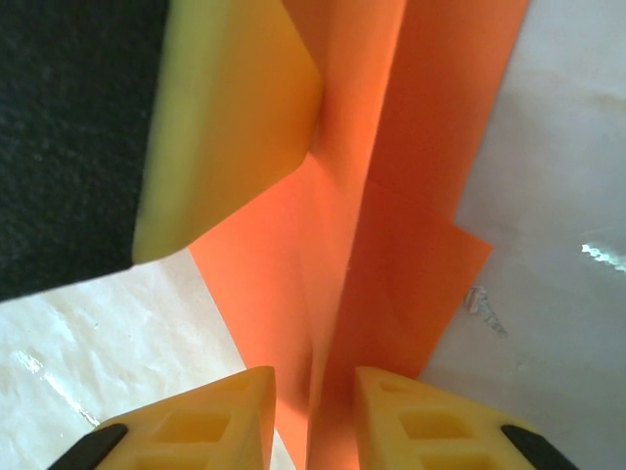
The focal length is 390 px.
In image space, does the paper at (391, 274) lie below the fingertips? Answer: No.
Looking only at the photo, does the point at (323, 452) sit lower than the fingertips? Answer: Yes.
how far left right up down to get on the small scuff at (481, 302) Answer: The offset is 1.4 in to the right and 1.0 in up.
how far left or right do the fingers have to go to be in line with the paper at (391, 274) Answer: 0.7 in to the right, roughly.
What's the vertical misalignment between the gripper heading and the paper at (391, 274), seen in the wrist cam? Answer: Around 1.1 in up, I think.
